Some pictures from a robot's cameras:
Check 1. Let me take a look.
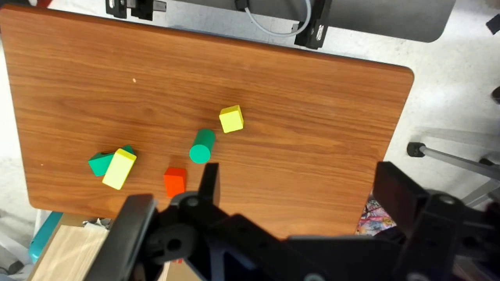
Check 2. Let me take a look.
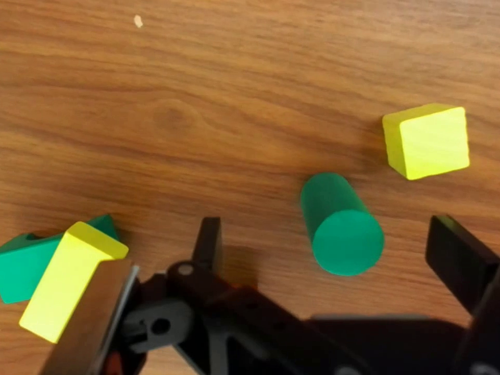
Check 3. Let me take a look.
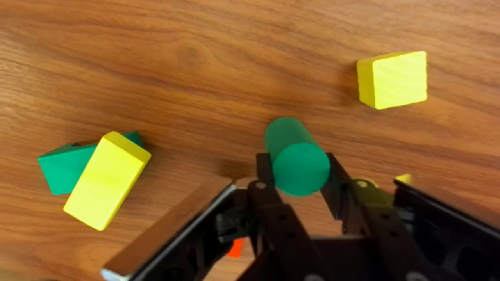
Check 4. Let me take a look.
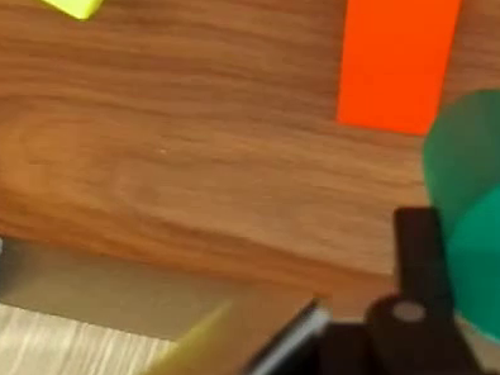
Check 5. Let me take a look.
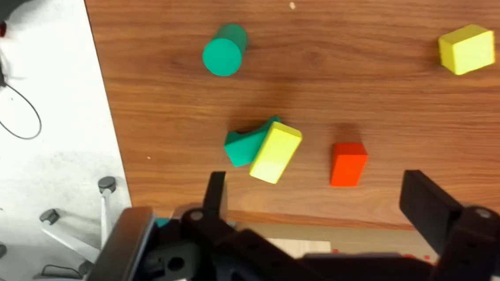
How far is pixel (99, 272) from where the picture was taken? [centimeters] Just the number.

8.6

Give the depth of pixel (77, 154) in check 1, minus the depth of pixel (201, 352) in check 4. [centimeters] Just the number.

36.1

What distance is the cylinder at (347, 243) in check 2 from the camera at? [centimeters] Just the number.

15.0

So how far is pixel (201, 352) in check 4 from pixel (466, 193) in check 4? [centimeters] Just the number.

5.6

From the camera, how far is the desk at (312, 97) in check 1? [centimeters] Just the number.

42.7

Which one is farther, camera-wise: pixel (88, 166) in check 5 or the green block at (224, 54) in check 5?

pixel (88, 166) in check 5

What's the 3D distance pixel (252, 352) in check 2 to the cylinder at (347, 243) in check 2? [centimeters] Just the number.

7.9

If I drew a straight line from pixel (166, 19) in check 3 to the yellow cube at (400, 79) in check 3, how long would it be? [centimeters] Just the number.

15.0

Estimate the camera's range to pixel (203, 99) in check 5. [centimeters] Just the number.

34.1

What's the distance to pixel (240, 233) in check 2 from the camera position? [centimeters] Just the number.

22.3

